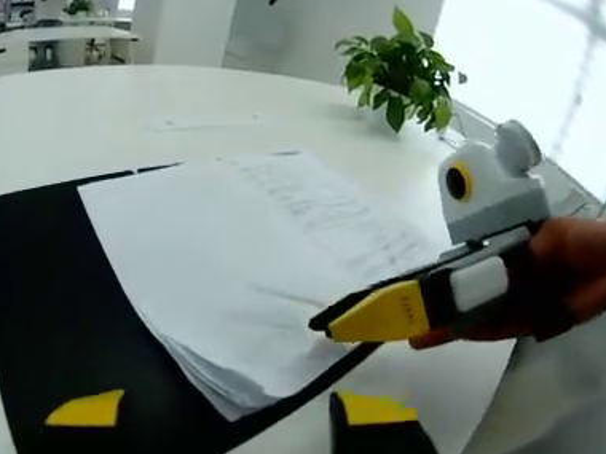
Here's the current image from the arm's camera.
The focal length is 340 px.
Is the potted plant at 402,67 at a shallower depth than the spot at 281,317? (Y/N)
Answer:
N
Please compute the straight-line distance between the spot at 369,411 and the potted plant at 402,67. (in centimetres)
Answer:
99 cm
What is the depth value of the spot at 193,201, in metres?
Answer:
0.34 m
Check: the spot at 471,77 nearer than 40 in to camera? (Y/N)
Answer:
N
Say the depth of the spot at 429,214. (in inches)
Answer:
22 in
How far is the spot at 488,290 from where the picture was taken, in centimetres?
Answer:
16 cm
